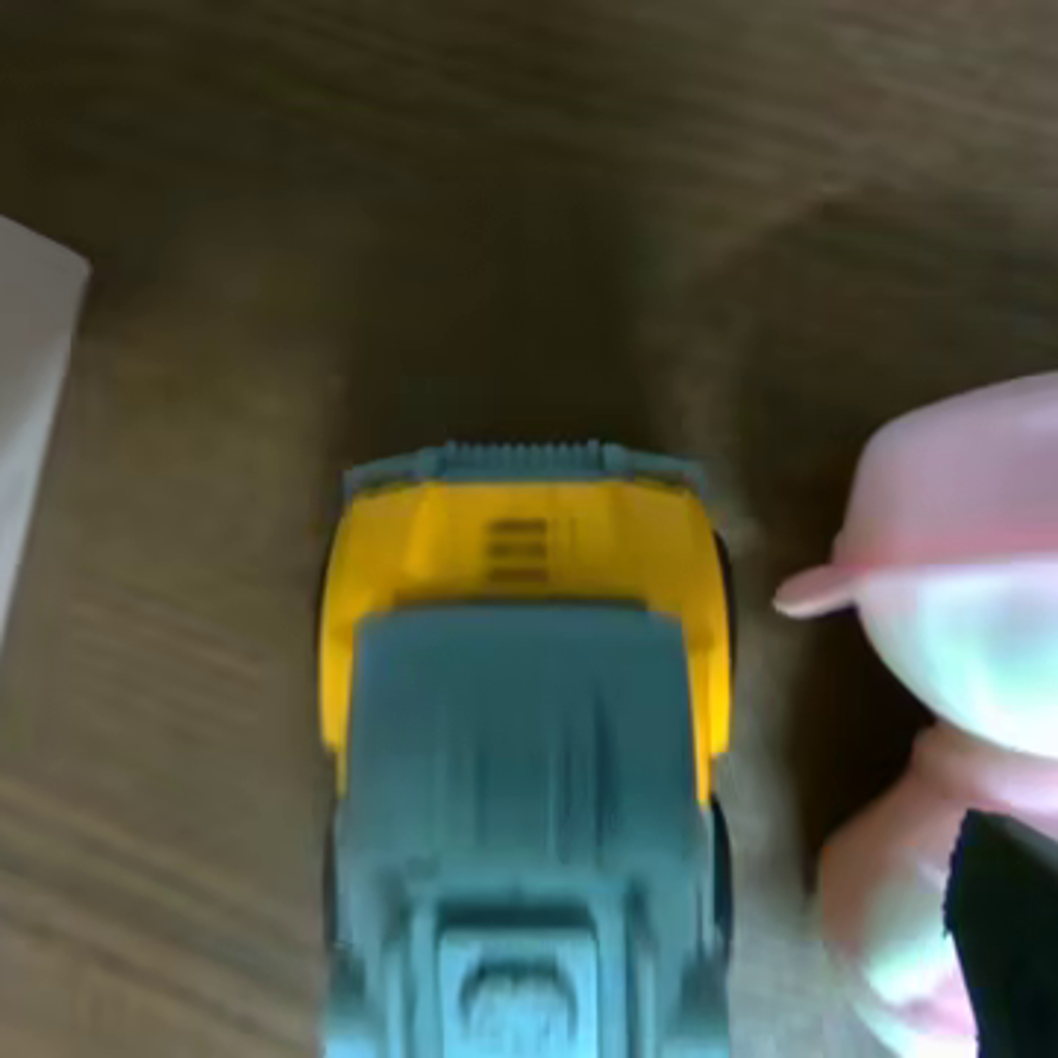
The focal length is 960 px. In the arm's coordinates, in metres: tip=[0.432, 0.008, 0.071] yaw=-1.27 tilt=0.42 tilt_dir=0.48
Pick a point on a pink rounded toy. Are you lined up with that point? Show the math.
Pink rounded toy: at (1056, 539)
Going straight down, the gripper lands at: (444, 839)
Offset right in the picture: about 0.073 m
Offset up in the picture: about 0.033 m
Picture right, in the arm's axes = (cos(yaw), sin(yaw)) = (cos(-1.27), sin(-1.27)) = (0.296, -0.955)
Picture up, in the arm's axes = (-sin(yaw), cos(yaw)) = (0.955, 0.296)
Move = offset right * picture right + offset up * picture up = 0.073 * (0.296, -0.955) + 0.033 * (0.955, 0.296) = (0.053, -0.060) m
New position = tip + move = (0.432, 0.008) + (0.053, -0.060) = (0.485, -0.052) m
Distance to move = sqrt(0.053^2 + (-0.060)^2) = 0.080 m
Lined up (within 0.02 m)? 0.080 >= 0.02, so no
